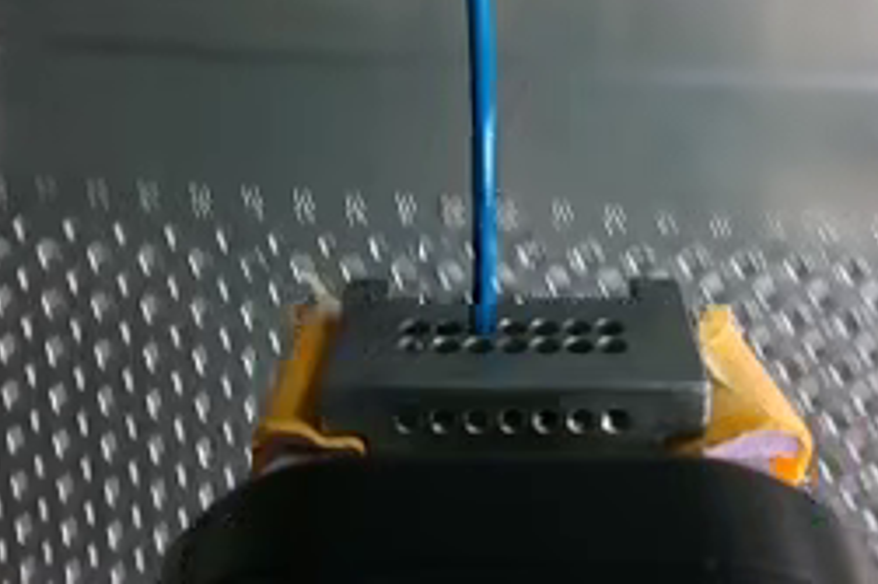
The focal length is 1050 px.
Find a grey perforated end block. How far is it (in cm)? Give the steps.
Position in the image: (585, 375)
Edges: (327, 365), (701, 365)
Span in the image = 701 - 327 = 374 px
Real span ≈ 3.9 cm
Distance from the camera = focal length * real span / span in the image = 1050 * 3.9 / 374 = 10.9 cm
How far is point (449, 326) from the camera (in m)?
0.117
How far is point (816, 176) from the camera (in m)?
0.390
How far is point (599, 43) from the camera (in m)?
0.383
